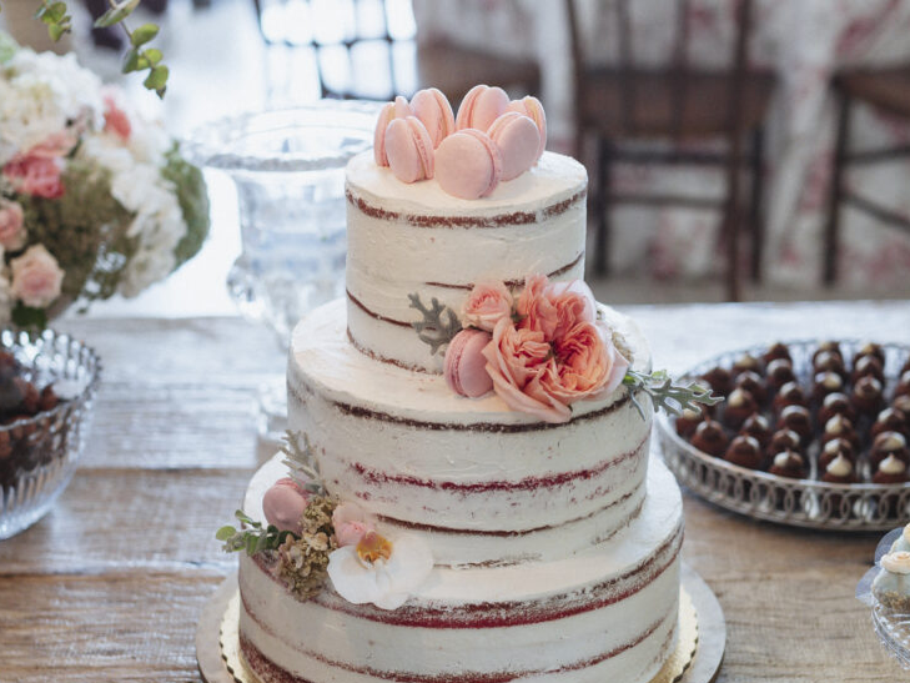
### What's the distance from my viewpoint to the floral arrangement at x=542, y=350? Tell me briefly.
It's about 138 centimeters away.

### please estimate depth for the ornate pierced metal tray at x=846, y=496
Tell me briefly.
172 centimeters, roughly.

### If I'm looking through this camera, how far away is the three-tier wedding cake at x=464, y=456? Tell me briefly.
The camera is 141 centimeters from the three-tier wedding cake at x=464, y=456.

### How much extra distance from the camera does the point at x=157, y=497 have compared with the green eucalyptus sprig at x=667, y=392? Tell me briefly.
39 centimeters more distance.

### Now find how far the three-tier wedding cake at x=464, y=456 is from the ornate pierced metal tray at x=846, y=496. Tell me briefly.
About 44 centimeters apart.

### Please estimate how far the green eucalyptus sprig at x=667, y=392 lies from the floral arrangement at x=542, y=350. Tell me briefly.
11 centimeters

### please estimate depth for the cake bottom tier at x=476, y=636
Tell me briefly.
Looks like 143 centimeters.

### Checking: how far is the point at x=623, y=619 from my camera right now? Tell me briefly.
Somewhere near 148 centimeters.

